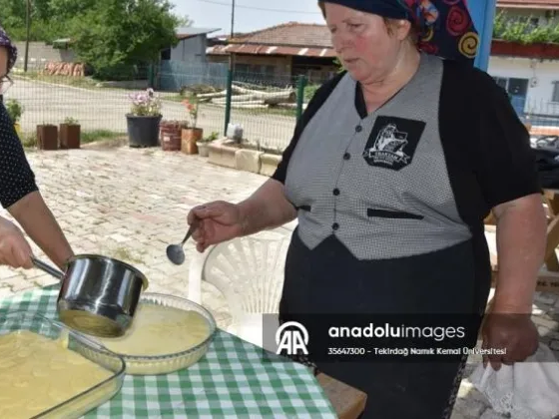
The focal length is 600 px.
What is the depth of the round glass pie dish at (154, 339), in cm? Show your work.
Endpoints: (127, 373), (204, 307)
True span: about 21.1 cm
Apparent span = sqrt((204 - 127)^2 + (373 - 307)^2) = 101 px
Depth = focal length * true span / apparent span = 600 * 21.1 / 101 = 125.3 cm
